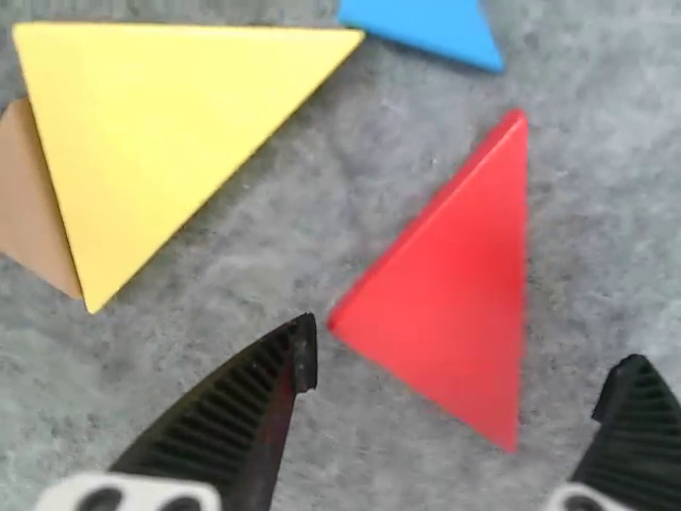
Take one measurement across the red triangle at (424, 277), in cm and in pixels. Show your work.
Actual size ~ 4.1 cm
Edge pixels: (363, 276), (523, 280)
Size in pixels = sqrt((523 - 363)**2 + (280 - 276)**2) = 160 px
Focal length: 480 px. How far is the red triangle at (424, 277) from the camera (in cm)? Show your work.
Distance from the camera = focal length * actual size / size in pixels = 480 * 4.1 / 160 = 12.3 cm
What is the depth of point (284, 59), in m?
0.095
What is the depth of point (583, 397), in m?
0.145
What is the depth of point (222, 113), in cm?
10.0
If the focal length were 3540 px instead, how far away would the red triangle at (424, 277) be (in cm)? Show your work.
Distance from the camera = focal length * actual size / size in pixels = 3540 * 4.1 / 160 = 90.7 cm
